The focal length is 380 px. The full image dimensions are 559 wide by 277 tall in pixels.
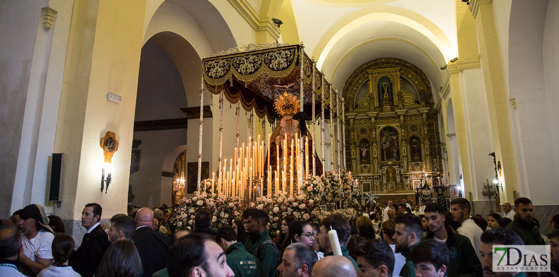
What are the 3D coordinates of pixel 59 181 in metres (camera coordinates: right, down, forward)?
(-3.36, 0.65, 5.81)

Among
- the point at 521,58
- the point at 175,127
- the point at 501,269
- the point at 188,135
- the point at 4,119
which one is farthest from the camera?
the point at 175,127

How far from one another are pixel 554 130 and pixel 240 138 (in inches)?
291

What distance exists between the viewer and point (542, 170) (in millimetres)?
7035

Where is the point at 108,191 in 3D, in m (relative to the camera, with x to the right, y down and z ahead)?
(-2.88, 0.90, 6.40)

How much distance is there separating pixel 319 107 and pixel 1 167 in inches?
287

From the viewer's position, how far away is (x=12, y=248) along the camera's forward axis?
9.10 feet

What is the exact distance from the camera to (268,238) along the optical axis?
3832mm

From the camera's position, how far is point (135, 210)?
6.35 metres

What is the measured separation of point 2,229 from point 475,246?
4311 millimetres

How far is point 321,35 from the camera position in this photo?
57.7ft

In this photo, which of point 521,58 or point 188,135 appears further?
point 188,135

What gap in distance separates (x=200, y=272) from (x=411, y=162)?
23.3 meters

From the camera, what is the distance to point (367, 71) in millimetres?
25156

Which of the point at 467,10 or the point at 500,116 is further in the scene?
the point at 467,10

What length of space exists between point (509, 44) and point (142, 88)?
42.2 feet

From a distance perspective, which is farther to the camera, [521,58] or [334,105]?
[334,105]

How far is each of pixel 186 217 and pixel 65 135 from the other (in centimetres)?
234

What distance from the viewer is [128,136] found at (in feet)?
22.7

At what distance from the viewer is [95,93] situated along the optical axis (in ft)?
20.5

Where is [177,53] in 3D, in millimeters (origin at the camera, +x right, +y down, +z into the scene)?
(-3034, -2539, 11297)

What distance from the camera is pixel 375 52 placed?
2300 cm

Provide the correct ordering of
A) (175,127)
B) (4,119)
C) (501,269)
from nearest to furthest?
(501,269) < (4,119) < (175,127)
